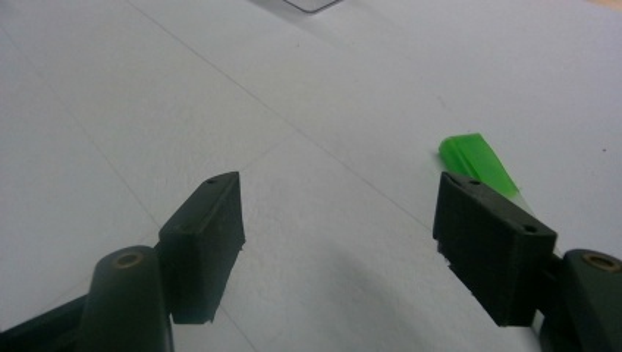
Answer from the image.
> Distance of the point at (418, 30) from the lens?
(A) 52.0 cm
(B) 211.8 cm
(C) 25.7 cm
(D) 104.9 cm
C
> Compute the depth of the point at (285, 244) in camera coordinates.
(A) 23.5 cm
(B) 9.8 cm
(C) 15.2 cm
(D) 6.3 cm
C
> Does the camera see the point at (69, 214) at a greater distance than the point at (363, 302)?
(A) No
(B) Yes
B
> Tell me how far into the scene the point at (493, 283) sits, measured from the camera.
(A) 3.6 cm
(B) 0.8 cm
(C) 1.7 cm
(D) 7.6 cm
D
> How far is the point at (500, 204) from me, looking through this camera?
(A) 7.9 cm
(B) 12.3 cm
A
